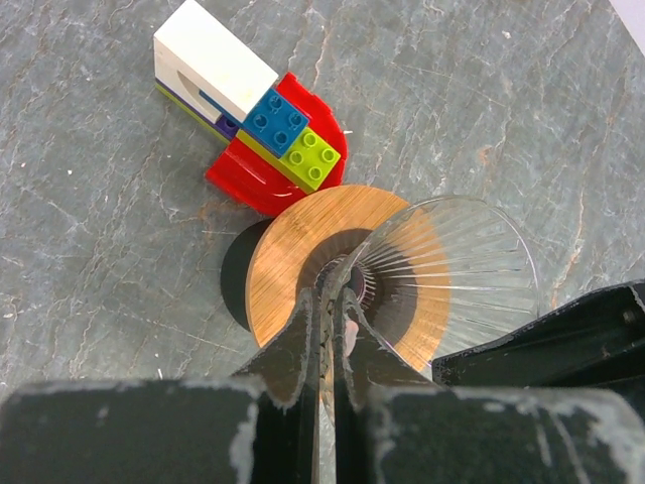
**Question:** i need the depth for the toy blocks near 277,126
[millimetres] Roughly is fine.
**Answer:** Close to 278 millimetres.

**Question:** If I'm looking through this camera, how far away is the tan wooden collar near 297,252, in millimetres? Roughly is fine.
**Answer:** Its depth is about 196 millimetres.

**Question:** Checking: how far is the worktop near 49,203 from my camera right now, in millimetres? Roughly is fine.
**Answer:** It's roughly 284 millimetres from the lens.

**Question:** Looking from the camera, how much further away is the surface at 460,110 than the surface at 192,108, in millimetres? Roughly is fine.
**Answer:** Roughly 96 millimetres farther from the camera.

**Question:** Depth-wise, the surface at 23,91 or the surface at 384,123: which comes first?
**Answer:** The surface at 23,91, by the look of it.

